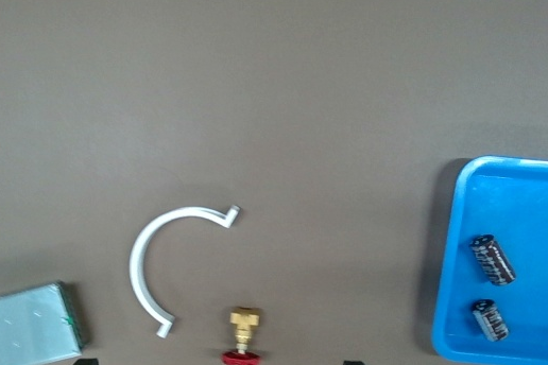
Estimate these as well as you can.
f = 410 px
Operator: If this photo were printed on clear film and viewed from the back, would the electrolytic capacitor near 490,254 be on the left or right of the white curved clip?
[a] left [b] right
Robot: a
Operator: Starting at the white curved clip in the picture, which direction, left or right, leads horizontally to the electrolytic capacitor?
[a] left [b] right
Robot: b
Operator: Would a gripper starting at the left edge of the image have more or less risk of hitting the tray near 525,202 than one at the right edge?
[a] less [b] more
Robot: a
